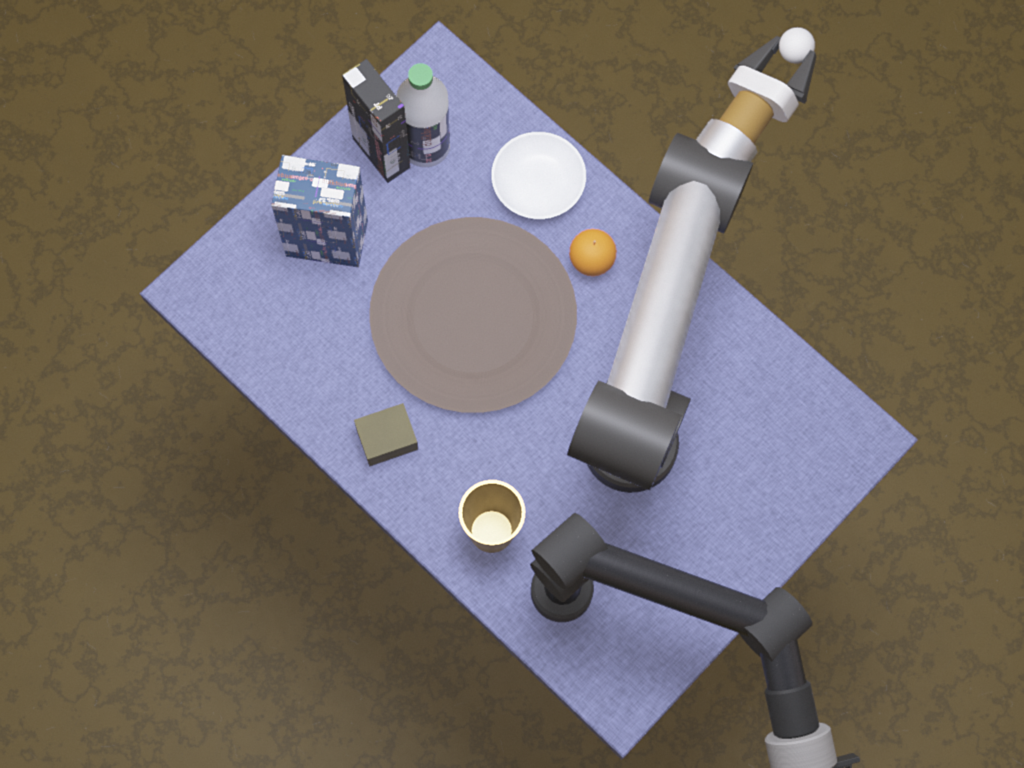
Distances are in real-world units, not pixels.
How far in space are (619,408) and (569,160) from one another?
0.555 m

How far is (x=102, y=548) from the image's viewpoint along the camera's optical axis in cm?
314.6

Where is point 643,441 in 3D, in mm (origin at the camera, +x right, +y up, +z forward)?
(141, -62, 1928)

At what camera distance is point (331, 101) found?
3.410 meters

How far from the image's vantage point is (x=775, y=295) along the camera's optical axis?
330.5 cm

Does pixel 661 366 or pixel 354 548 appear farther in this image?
pixel 354 548

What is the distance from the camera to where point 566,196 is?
2.379m

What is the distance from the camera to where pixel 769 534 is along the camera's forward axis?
2255mm

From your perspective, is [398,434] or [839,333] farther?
[839,333]

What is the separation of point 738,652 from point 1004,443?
619 millimetres

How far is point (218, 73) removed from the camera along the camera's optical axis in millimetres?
3424

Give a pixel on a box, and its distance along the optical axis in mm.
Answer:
(377, 120), 2218 mm

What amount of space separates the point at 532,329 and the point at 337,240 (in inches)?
10.86

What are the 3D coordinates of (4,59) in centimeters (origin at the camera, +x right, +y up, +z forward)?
(-96.5, 61.7, 342.7)

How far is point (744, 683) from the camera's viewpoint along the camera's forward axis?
10.142 ft

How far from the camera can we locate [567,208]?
92.76 inches

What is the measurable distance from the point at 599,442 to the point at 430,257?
1.682 feet

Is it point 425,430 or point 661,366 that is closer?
point 661,366
